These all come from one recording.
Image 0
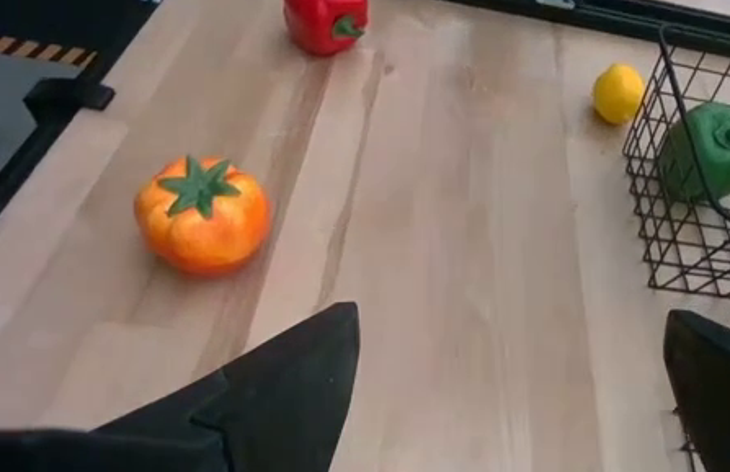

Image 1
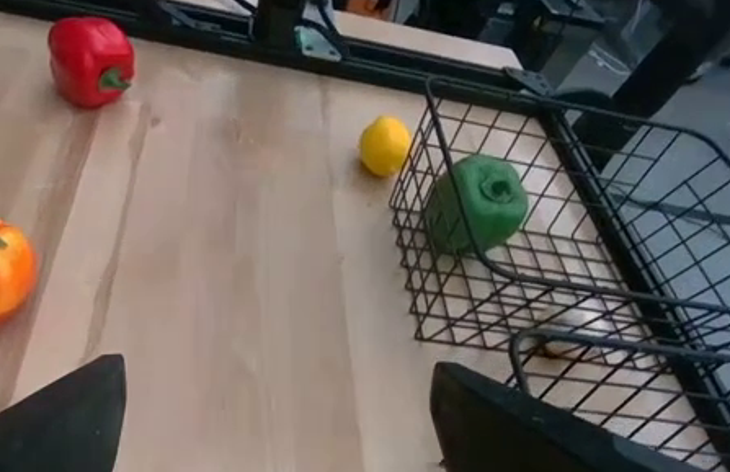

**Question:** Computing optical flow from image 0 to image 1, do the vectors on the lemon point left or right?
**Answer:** left

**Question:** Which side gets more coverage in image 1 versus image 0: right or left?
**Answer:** right

